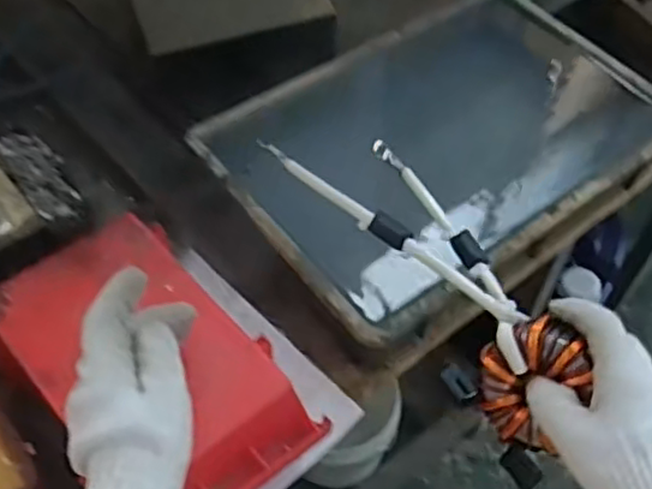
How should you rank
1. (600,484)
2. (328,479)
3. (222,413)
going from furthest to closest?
(328,479) > (222,413) > (600,484)

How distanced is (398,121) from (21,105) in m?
0.41

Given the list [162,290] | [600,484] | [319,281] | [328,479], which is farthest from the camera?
[328,479]

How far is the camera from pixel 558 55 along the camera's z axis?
88.3 centimetres

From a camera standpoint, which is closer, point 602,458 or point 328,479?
point 602,458

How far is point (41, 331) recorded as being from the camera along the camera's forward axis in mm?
546

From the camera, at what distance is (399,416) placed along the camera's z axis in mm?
1296

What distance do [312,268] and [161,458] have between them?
25.7 cm

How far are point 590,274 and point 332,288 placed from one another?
799 mm

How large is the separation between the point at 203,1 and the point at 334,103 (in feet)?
0.61

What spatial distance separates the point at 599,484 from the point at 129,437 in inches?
10.44

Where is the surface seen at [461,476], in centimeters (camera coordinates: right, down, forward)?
(26.2, 44.8, 139.6)

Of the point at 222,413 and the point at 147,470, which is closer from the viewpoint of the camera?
the point at 147,470

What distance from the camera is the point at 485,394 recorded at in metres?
0.50

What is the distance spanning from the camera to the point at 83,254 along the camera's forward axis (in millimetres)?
590

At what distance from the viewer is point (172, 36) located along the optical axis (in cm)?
80.7

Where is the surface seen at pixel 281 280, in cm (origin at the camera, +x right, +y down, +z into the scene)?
(-4.3, 3.7, 73.0)

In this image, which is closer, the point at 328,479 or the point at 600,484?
the point at 600,484

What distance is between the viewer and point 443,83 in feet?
2.78

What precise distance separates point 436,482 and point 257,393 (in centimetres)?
98.5

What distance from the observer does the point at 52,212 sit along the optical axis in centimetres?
64.7

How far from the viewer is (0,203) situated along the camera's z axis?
0.65 metres

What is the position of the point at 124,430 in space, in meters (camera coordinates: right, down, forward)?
(-0.114, 0.106, 0.420)
